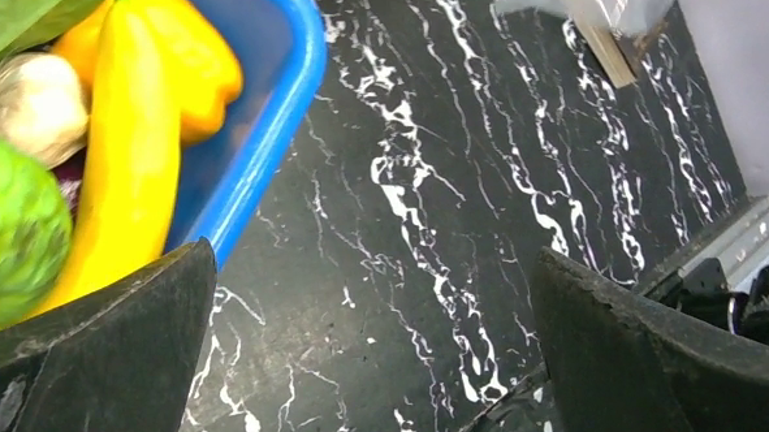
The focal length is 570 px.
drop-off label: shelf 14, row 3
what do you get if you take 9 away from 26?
26 minus 9 is 17.
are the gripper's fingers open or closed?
open
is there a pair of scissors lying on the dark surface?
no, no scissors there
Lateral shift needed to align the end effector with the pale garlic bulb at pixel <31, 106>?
12.5 centimetres left
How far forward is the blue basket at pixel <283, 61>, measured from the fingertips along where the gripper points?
13.3 centimetres
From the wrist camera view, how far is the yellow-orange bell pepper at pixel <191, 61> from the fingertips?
15.7 centimetres
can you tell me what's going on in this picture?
a gripper's two dark fingers are over a black marble-patterned surface with white veins, next to a blue container of colorful produce.
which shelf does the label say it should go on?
it should go on shelf 14.
